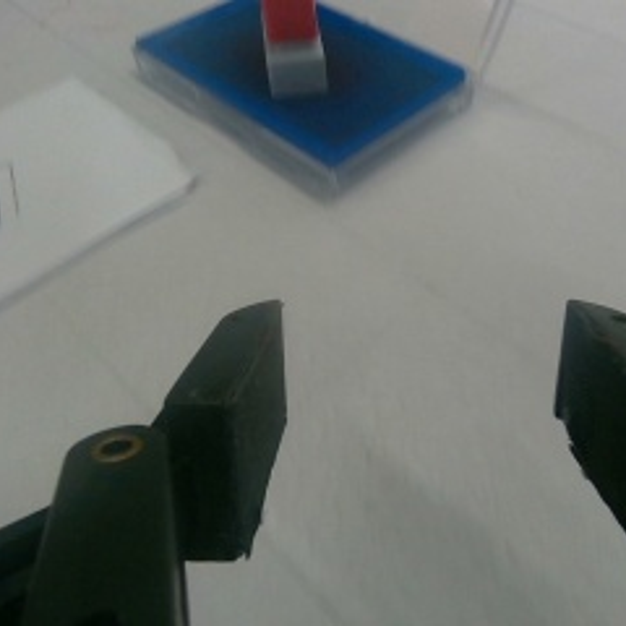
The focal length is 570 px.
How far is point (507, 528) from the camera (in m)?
0.147
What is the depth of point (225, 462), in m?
0.071
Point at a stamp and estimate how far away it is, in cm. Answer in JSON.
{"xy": [290, 50], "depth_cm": 22.8}
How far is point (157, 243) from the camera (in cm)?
20.7
